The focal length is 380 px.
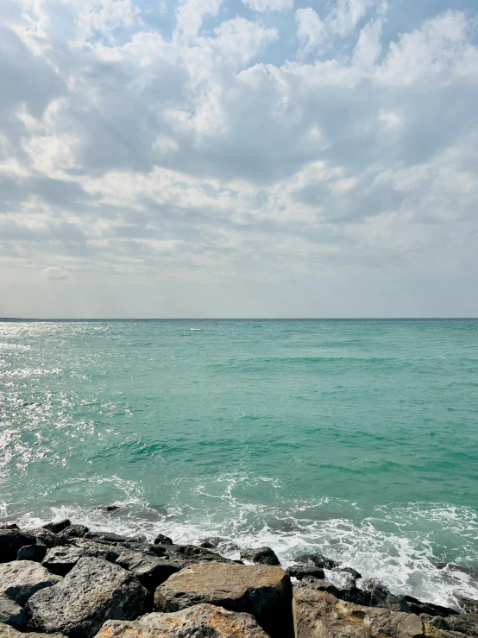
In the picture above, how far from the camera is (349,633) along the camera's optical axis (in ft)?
15.5

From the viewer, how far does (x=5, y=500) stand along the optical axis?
11.6 m

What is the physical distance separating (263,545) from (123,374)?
86.6 ft

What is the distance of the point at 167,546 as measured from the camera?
870cm

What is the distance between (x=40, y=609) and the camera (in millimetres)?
5434

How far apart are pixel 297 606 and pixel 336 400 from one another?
19.0m

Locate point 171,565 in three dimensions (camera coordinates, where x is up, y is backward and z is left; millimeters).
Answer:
(-4484, -6953, 1231)

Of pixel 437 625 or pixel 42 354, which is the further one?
pixel 42 354

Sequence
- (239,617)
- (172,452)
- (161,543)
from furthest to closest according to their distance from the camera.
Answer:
(172,452) > (161,543) > (239,617)

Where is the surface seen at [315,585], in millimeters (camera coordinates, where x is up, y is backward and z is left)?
(-4831, -6934, -1384)

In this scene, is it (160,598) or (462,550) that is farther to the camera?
(462,550)

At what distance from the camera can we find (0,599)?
5.57m

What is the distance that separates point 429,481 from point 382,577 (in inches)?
218

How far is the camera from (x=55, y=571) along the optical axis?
6.95 metres

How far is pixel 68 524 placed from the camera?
9844mm

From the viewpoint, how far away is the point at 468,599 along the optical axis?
7453 millimetres

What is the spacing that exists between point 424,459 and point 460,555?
5745 mm

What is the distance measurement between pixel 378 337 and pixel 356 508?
71.8 meters

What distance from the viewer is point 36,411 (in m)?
21.3

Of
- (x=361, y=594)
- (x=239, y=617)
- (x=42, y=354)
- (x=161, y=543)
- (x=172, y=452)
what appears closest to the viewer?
(x=239, y=617)

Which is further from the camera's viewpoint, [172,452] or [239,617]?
[172,452]

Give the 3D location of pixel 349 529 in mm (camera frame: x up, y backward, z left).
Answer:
(-5481, -9961, -2886)

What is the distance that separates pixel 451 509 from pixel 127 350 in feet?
158
